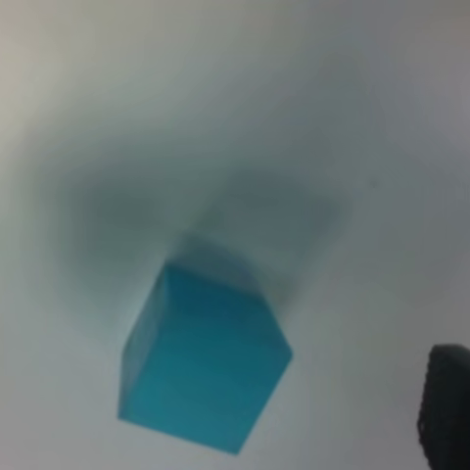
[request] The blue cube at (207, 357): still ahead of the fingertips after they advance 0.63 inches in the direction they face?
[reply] Yep.
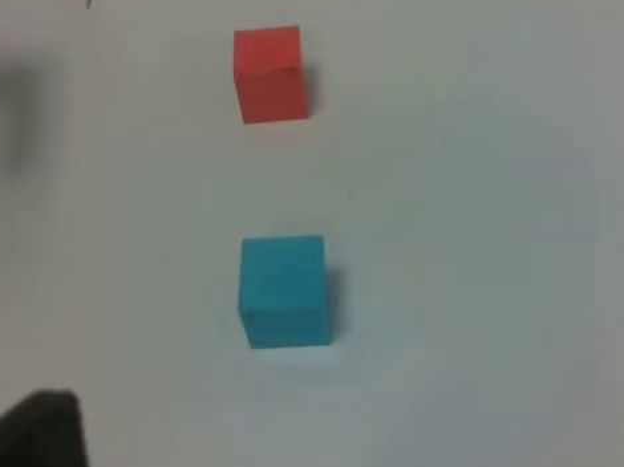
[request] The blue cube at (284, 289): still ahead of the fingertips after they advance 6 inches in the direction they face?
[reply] Yep.
